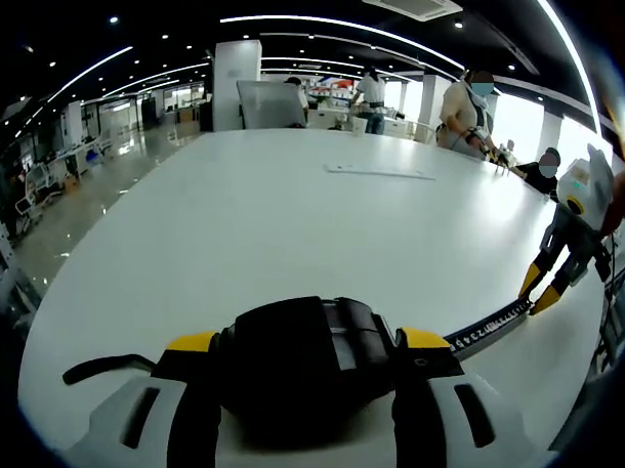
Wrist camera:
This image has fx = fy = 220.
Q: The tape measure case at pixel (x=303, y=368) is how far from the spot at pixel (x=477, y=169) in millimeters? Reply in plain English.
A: As the crow flies, the spot at pixel (x=477, y=169) to the tape measure case at pixel (x=303, y=368) is 1153 mm.
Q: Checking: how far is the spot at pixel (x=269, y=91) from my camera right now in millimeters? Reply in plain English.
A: Looking through the camera, the spot at pixel (x=269, y=91) is about 1027 mm away.
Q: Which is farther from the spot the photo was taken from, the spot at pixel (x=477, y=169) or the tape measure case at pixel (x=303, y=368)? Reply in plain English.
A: Between the spot at pixel (x=477, y=169) and the tape measure case at pixel (x=303, y=368), the more distant from the lens is the spot at pixel (x=477, y=169).
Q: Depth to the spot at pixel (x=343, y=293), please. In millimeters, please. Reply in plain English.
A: In this image, the depth of the spot at pixel (x=343, y=293) is roughly 196 mm.
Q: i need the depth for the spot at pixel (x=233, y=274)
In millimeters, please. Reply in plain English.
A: The depth at the spot at pixel (x=233, y=274) is 202 mm.
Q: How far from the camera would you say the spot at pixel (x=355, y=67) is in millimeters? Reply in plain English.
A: In camera coordinates, the spot at pixel (x=355, y=67) has a depth of 4783 mm.
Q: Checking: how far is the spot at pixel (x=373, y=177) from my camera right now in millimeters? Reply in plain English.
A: Relative to the camera, the spot at pixel (x=373, y=177) sits at a depth of 461 mm.
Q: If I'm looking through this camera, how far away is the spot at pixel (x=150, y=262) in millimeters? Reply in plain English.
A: The depth at the spot at pixel (x=150, y=262) is 199 mm.
